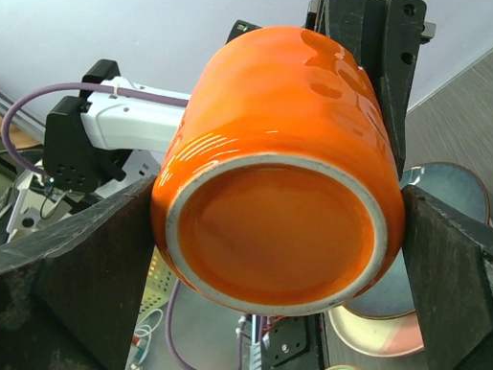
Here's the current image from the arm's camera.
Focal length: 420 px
In camera coordinates, the glossy orange ceramic mug at pixel [280, 209] has a depth of 12 centimetres.
